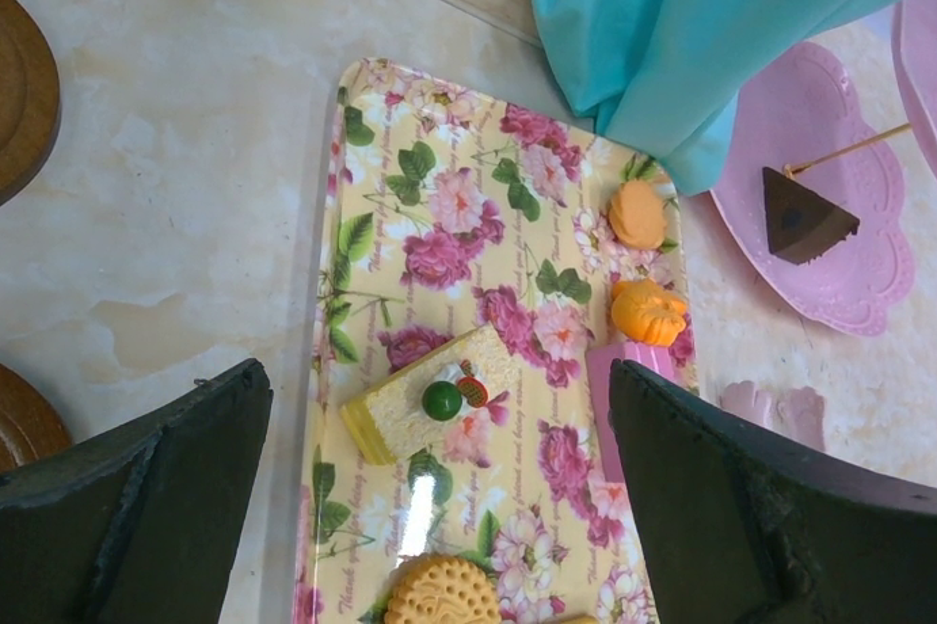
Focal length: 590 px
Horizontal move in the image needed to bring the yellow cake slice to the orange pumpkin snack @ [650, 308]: right.
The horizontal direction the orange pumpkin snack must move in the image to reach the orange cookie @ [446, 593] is left.
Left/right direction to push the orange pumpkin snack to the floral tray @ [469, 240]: left.
